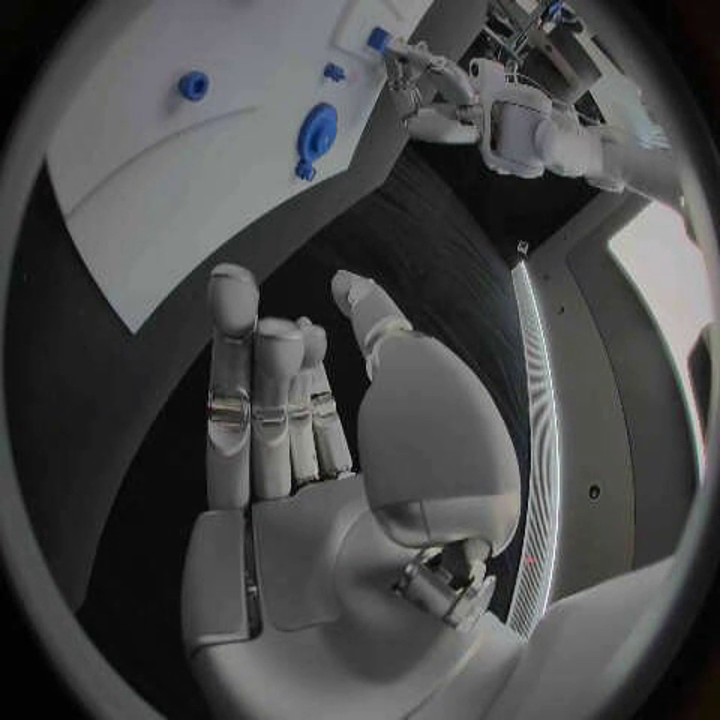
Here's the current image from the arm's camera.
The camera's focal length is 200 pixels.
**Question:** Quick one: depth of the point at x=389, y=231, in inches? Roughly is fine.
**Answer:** 48 inches

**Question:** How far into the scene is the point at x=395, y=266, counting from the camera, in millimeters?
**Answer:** 1118 millimeters

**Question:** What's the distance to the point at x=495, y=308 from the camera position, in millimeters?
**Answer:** 1484 millimeters

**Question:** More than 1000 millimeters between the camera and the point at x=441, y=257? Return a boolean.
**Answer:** true

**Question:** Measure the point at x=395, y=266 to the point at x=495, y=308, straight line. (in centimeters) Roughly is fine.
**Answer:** 106 centimeters

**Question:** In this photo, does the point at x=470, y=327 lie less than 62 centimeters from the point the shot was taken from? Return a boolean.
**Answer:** false

